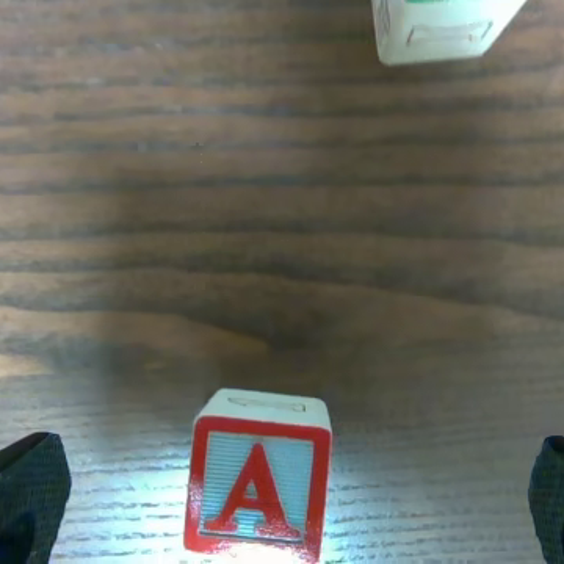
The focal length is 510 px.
Give me the range from the camera to the block at (262, 431). about 10.9 centimeters
how far sideways is the block at (262, 431) from the tool tip left by 0.6 centimeters
